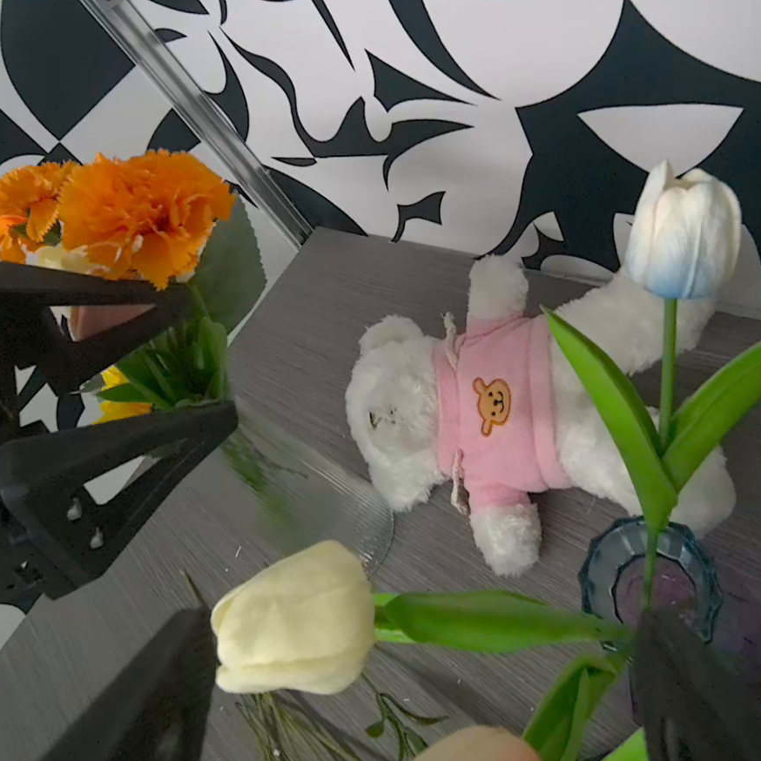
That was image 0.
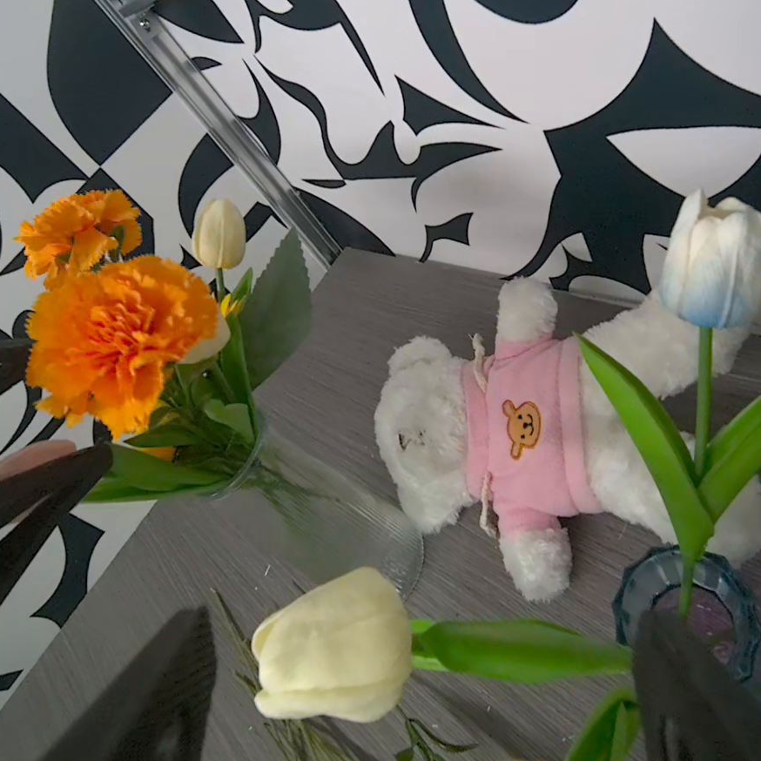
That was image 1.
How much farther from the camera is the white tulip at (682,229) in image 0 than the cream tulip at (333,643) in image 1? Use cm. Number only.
4.5
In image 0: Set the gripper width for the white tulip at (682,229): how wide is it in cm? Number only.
3.7
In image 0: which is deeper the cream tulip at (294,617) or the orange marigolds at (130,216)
orange marigolds
